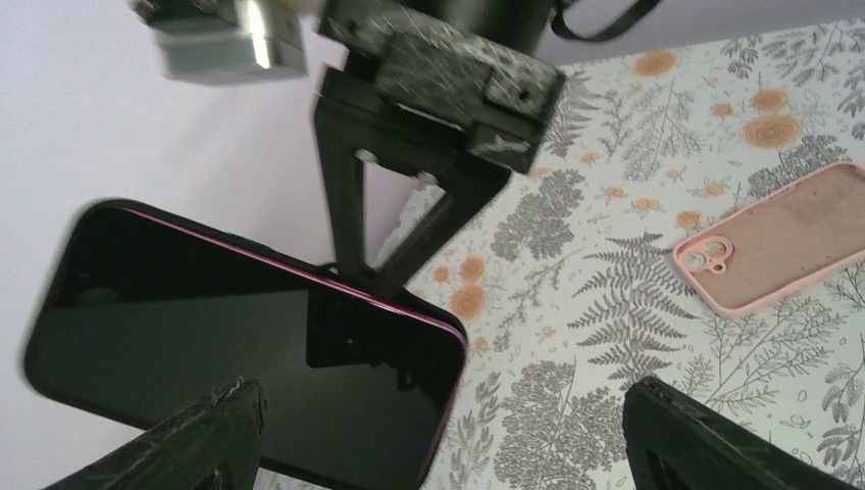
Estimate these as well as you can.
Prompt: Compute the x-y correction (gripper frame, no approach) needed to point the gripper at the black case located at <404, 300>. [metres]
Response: 0.014 m to the left / 0.020 m down

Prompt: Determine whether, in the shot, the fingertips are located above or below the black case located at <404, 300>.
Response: below

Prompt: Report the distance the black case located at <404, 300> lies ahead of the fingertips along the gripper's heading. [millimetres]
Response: 73 mm

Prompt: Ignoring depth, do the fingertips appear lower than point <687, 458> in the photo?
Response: no

